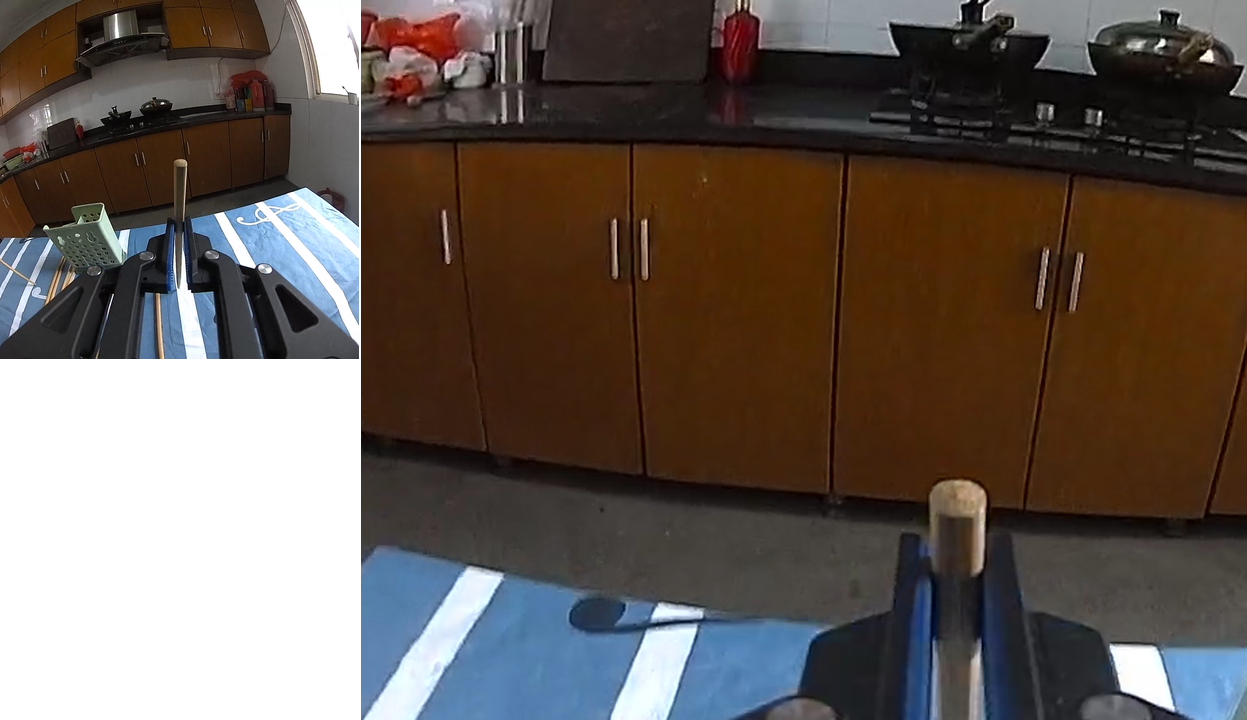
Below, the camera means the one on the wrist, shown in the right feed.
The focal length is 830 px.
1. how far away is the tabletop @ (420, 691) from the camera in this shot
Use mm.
394 mm
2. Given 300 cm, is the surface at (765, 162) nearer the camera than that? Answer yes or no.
Yes
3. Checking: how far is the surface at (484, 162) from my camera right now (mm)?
1482 mm
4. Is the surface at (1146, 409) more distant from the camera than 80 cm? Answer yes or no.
Yes
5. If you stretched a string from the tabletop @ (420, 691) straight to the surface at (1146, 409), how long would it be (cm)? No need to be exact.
137 cm
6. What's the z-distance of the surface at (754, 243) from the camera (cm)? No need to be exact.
146 cm
